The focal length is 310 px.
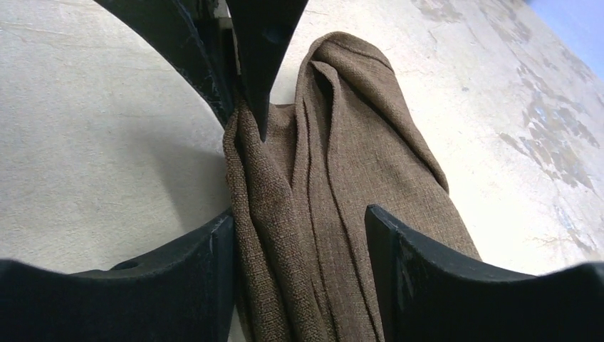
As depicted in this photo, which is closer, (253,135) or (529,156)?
(253,135)

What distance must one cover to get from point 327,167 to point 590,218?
0.265m

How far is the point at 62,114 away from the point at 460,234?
0.223 m

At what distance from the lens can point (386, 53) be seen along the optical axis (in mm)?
267

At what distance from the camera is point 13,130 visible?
0.134m

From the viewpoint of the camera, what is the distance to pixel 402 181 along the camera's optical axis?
0.189 metres

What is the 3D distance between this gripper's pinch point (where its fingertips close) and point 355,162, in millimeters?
52

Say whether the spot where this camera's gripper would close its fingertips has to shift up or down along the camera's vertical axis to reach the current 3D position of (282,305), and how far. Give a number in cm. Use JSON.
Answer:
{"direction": "down", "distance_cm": 3.6}

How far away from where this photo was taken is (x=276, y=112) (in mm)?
182

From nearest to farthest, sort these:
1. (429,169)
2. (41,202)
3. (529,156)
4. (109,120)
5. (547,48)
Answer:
(41,202) → (109,120) → (429,169) → (529,156) → (547,48)

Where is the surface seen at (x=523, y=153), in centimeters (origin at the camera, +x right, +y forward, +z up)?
(19.7, 27.9, 2.1)

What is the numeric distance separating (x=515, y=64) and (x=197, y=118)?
37.3cm

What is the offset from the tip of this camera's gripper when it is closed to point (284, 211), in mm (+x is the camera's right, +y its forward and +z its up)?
(-8, -21, 1)

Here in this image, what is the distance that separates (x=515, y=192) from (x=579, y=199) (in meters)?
0.088

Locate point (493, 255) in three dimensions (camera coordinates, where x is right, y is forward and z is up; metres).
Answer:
(0.127, 0.209, -0.054)

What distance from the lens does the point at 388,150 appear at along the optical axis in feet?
0.639

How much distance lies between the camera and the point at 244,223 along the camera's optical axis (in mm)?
125

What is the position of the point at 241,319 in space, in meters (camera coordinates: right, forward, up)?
(-0.029, 0.133, -0.062)

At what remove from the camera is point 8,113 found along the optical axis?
136mm

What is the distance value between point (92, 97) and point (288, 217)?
0.118 metres

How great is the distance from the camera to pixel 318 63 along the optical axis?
0.627 ft

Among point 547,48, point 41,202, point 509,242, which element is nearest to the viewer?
point 41,202

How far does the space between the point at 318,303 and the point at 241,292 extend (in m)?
0.036

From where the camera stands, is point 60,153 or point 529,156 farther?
point 529,156

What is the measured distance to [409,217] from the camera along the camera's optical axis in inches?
7.13

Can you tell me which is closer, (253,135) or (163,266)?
(163,266)

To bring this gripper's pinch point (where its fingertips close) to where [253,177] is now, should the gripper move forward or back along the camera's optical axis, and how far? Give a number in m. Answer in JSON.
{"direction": "back", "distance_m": 0.020}
